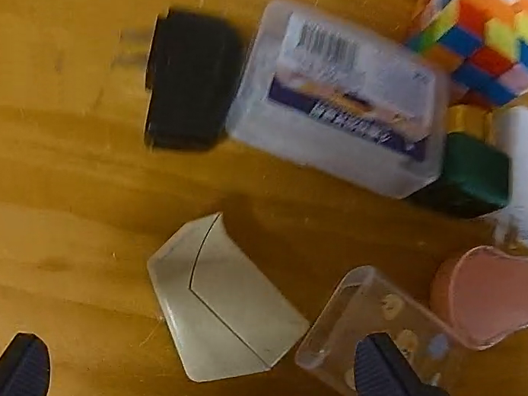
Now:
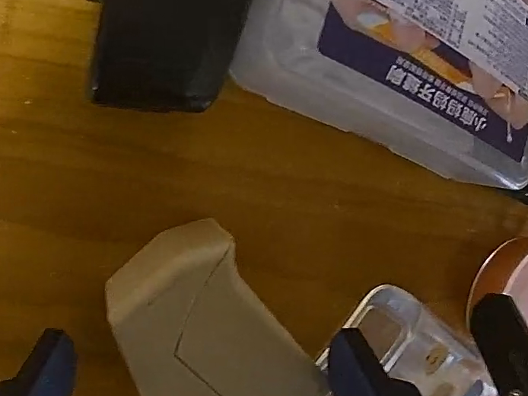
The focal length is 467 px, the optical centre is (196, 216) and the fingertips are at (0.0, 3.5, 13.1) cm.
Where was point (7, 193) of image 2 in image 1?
[90, 200]
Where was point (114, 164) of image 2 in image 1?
[159, 185]
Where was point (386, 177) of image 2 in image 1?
[341, 199]
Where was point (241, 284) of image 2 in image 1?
[233, 244]
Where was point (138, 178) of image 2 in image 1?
[175, 194]
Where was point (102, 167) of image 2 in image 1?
[151, 187]
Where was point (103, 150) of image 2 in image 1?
[152, 176]
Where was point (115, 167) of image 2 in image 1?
[159, 187]
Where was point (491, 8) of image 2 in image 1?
[385, 69]
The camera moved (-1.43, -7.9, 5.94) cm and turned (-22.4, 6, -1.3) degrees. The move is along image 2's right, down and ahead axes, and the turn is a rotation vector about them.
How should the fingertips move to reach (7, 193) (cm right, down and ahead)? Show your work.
Match in image 1: (90, 200)
Lens distortion: noticeable, but triangulation still works here
Corrected for the turn = (90, 200) rotated by (22.4, -6, 1.3) degrees = (26, -3)
Disparity in y = -3 - 193 = -196 px
Pixels from centre = -3 - 216 = -219 px
Depth = (focal length * move down - pixels from centre * move ahead) / disparity = (467 * (-7.9) - (-219) * 5.94) / (-196) = (-3689.3 - (-1300.86)) / (-196) = -2388.44 / (-196) = 12.2 cm
Right of the camera ≈ -5.3 cm
Down from the camera ≈ -0.6 cm
From the fingertips = (right, down, depth) - fingertips = (-5.3, -0.6, 12.2) - (0.0, 3.5, 13.1) = (-5.3, -4.1, -0.9) cm
Would closing now pinch that exact spot? no
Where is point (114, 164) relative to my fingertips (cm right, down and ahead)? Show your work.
Match in image 1: (159, 185)
Lens distortion: small
Corrected for the turn = (159, 185) rotated by (22.4, -6, 1.3) degrees = (105, -18)
Disparity in y = -18 - 164 = -182 px
Pixels from centre = -18 - 216 = -234 px
Depth = (focal length * move down - pixels from centre * move ahead) / disparity = (467 * (-7.9) - (-234) * 5.94) / (-182) = (-3689.3 - (-1389.96)) / (-182) = -2299.34 / (-182) = 12.6 cm
Right of the camera = (x - centre x) * depth / focal length = (114 - 196) * 12.6 / 467 = -2.2 cm
Down from the camera = (y - centre y) * depth / focal length = (164 - 216) * 12.6 / 467 = -1.4 cm
From the fingertips = (right, down, depth) - fingertips = (-2.2, -1.4, 12.6) - (0.0, 3.5, 13.1) = (-2.2, -4.9, -0.5) cm
Would closing now pinch that exact spot? no
